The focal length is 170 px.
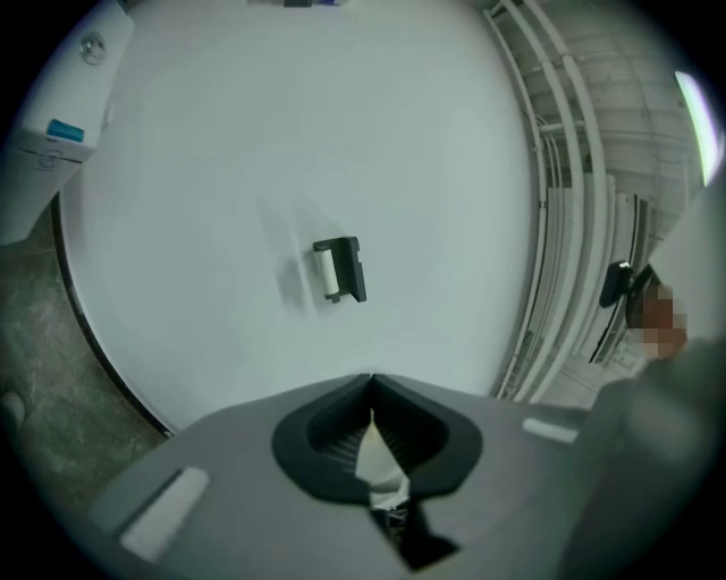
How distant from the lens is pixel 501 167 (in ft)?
1.990

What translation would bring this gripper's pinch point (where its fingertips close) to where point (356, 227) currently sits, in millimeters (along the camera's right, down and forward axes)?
(-28, -229, 352)

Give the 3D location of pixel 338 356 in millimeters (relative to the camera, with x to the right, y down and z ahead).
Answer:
(-84, 222, 543)

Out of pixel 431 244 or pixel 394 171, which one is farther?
pixel 431 244

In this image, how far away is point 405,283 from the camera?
557mm

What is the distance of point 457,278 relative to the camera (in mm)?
641

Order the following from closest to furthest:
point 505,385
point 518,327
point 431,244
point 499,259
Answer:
point 431,244 < point 499,259 < point 518,327 < point 505,385

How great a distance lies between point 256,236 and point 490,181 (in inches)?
37.18

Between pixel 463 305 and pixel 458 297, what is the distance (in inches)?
2.38

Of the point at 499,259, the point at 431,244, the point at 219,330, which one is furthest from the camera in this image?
the point at 499,259

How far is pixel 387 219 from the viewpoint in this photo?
48.4 centimetres

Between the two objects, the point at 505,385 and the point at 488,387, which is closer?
the point at 488,387

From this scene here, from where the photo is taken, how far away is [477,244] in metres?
0.640

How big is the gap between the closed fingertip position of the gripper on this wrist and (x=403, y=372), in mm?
646

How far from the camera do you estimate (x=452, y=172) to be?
52.1 cm

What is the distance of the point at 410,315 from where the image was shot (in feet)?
1.960

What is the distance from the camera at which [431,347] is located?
0.687 metres

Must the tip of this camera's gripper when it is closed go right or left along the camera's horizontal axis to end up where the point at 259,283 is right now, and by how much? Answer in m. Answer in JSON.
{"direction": "left", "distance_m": 0.286}

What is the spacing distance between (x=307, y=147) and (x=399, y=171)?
275 millimetres

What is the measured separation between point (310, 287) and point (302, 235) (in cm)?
14.2

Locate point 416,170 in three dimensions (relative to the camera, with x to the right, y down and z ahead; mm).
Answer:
(171, -386, 475)

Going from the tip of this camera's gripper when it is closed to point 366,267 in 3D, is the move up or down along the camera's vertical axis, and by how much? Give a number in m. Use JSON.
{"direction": "up", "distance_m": 0.117}

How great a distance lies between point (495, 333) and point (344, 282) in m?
1.007

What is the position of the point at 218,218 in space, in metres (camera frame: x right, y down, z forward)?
(-0.367, -0.181, 0.336)

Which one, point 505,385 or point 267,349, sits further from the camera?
point 505,385

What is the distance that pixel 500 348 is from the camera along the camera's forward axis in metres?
0.980

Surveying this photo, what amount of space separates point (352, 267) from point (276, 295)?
0.221 meters
